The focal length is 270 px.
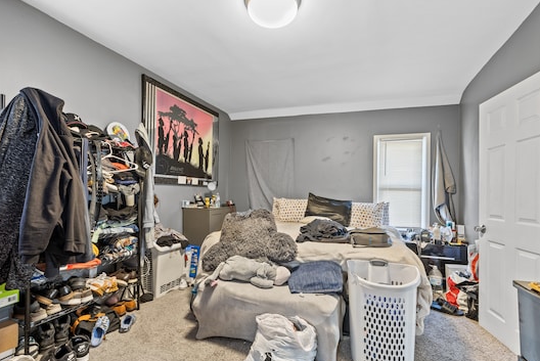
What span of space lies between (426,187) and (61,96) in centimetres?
431

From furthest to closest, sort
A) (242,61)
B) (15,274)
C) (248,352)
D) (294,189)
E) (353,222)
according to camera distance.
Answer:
(294,189) > (353,222) > (242,61) > (248,352) > (15,274)

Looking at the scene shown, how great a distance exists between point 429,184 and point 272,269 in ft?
9.70

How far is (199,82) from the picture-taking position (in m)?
3.40

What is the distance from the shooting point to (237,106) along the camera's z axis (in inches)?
175

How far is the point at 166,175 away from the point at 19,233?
2.17m

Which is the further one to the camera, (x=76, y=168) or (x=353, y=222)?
(x=353, y=222)

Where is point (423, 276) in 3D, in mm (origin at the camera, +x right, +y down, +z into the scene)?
(1088, 680, 1905)

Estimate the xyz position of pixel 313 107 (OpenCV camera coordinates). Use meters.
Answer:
(0.70, -1.16, 4.36)

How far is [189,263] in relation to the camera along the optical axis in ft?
10.6

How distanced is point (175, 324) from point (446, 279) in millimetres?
2739

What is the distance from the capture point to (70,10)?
6.68 ft

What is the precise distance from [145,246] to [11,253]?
128 cm

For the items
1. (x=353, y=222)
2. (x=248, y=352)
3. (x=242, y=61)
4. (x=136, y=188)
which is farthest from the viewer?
(x=353, y=222)

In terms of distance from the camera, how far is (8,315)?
162cm

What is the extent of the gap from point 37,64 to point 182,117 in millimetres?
1647

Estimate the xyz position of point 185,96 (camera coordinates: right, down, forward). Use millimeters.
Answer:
(-1123, -1114, 3622)

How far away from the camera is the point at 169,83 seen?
3390mm

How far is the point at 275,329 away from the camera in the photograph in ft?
5.28

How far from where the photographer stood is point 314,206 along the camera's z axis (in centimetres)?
383

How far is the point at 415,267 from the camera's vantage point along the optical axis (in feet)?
6.23

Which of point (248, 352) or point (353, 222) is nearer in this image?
point (248, 352)

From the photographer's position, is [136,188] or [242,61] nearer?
[136,188]
